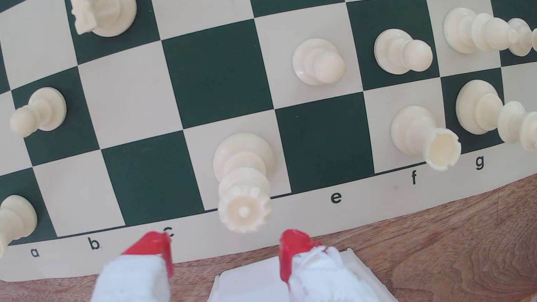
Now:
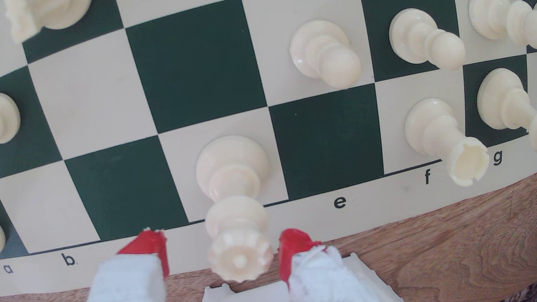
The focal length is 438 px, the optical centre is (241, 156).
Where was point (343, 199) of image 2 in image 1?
[338, 195]
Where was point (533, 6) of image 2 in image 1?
[505, 24]
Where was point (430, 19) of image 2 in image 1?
[408, 36]
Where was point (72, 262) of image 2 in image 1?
[97, 246]
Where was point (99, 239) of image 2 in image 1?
[125, 224]
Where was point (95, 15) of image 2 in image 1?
[137, 28]
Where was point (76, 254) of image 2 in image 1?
[102, 238]
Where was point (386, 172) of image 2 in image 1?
[376, 171]
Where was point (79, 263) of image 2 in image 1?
[103, 247]
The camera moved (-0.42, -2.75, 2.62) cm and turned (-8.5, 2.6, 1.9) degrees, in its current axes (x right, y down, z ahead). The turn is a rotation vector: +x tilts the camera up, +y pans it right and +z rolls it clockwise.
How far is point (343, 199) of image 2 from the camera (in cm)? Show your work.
Match in image 1: (338, 195)
Lens distortion: small
Without the rotation = (338, 195) rotated by (8.5, -2.6, -1.9) degrees = (317, 127)
Disparity in y = 127 - 199 = -72 px
Pixels from centre = 127 - 156 = -29 px
Depth = (focal length · move down - pixels from centre · move ahead) / disparity = (438 · (-2.75) - (-29) · 2.62) / (-72) = (-1204.5 - (-75.98)) / (-72) = -1128.52 / (-72) = 15.7 cm
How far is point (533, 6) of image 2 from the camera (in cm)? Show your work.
Match in image 1: (505, 24)
Lens distortion: too large to triangulate
Estimated depth ≈ 12.3 cm
